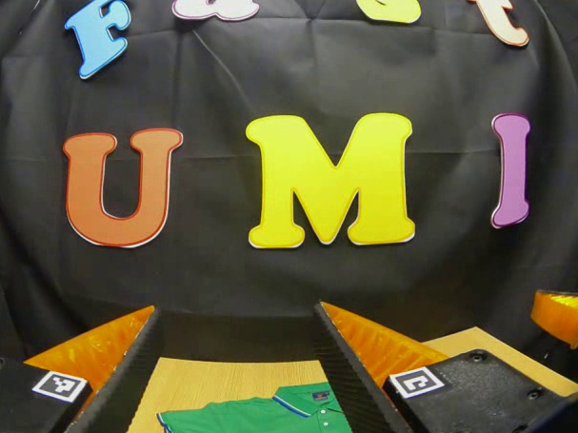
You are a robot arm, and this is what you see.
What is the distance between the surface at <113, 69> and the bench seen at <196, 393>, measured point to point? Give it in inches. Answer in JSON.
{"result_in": 35.9}

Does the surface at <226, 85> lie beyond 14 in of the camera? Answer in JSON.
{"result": true}

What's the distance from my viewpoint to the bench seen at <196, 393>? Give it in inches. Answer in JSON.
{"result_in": 20.5}

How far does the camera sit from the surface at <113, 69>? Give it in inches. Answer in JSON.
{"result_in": 24.0}

